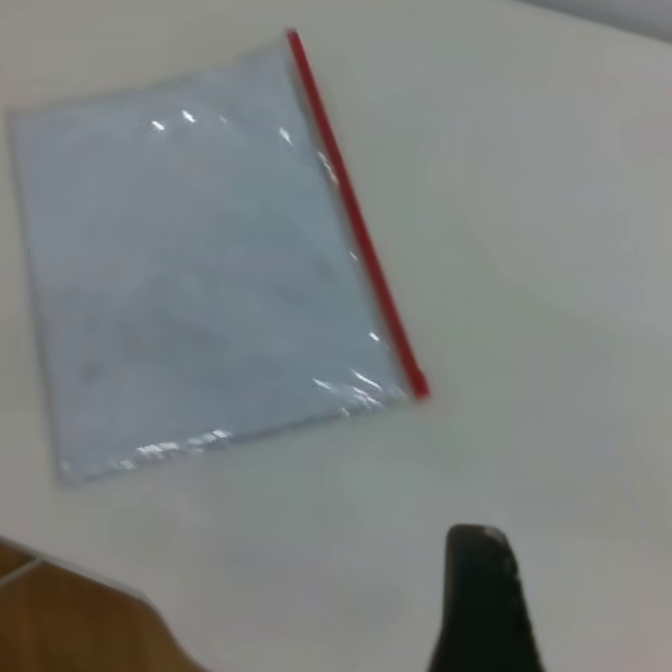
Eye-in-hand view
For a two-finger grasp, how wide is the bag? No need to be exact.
24 centimeters.

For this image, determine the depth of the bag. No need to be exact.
65 centimeters.

